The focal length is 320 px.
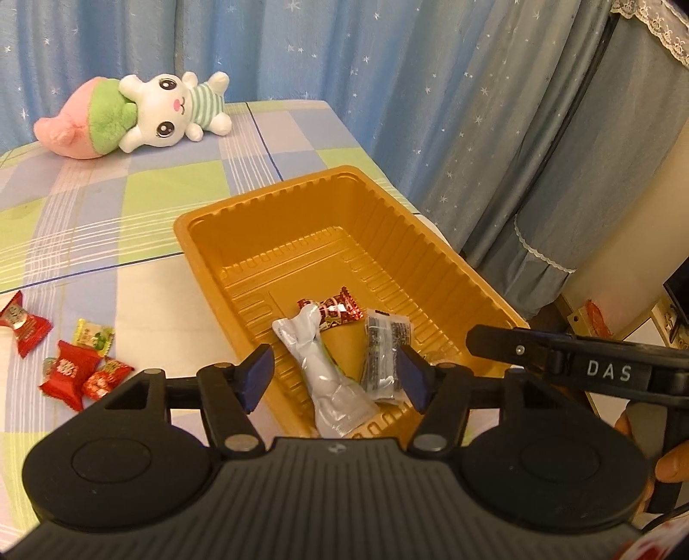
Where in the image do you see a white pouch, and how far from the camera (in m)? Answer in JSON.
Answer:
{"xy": [323, 384], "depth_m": 0.236}

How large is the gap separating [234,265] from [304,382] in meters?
0.141

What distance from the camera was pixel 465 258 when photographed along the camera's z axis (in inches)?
57.79

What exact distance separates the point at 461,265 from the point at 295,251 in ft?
0.566

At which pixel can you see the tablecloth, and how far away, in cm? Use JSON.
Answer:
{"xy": [129, 207], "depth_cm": 34.5}

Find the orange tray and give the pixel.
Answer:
[203, 259]

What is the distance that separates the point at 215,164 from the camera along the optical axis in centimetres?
42.5

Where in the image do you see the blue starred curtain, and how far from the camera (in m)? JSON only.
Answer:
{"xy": [388, 65], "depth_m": 0.718}

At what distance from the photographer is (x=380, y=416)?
0.797ft

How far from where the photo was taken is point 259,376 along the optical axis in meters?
0.113

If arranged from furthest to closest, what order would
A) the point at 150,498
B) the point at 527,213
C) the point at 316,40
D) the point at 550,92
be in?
the point at 527,213 > the point at 550,92 > the point at 316,40 > the point at 150,498

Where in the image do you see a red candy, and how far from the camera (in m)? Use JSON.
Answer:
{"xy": [334, 307], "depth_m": 0.288}

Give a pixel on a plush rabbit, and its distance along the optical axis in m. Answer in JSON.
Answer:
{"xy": [142, 114], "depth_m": 0.380}

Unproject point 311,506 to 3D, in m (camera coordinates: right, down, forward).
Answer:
(-0.004, 0.039, 0.044)

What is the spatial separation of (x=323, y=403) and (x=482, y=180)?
3.763 ft

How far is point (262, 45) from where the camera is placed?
554 mm

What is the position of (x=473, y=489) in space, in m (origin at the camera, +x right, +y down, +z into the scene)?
(0.025, 0.039, 0.044)

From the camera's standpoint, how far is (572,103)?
785 millimetres

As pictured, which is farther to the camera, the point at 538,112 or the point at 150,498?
the point at 538,112

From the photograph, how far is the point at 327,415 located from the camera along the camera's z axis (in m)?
0.228

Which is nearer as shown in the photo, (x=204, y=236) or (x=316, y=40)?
(x=204, y=236)

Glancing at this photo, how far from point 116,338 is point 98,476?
259 millimetres

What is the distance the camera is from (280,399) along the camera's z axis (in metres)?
0.183
